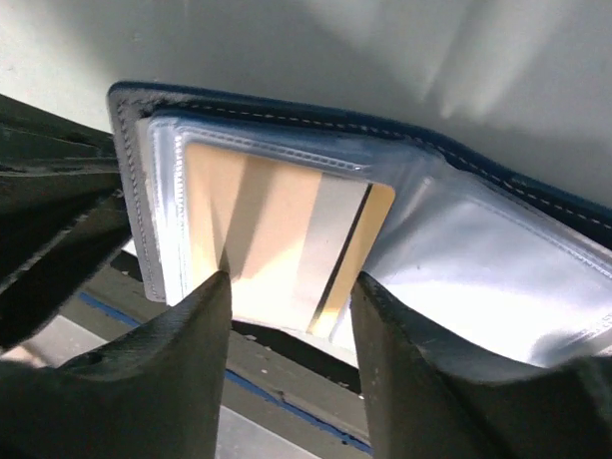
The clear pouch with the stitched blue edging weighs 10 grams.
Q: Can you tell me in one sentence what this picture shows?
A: A close-up shows dark gripper fingers at a tan card-like item with a silver stripe and a black stripe, inside a clear pocket with stitched dark blue edging.
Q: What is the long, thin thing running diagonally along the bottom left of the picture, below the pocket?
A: It is a dark strip or bar with a thin blue line along it.
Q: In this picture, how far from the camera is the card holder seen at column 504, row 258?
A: 11.4 centimetres
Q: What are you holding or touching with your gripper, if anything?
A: It looks like a tan card-like item in a clear pocket.
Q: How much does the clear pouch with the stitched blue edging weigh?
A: 10 grams
